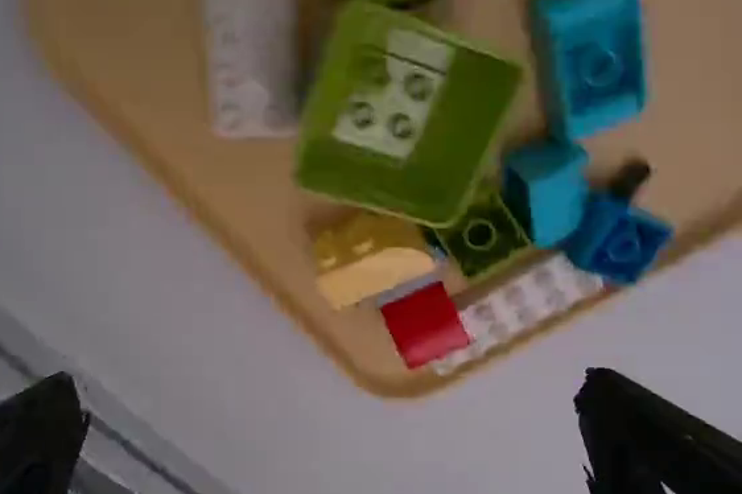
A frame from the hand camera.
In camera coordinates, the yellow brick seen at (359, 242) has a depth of 21.5 centimetres.
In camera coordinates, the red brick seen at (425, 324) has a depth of 23.9 centimetres.
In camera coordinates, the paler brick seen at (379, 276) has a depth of 21.7 centimetres.
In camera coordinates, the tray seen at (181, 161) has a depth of 21.6 centimetres.
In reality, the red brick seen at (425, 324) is 3.4 centimetres wide.
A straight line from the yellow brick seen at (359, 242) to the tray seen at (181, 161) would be 8.2 centimetres long.
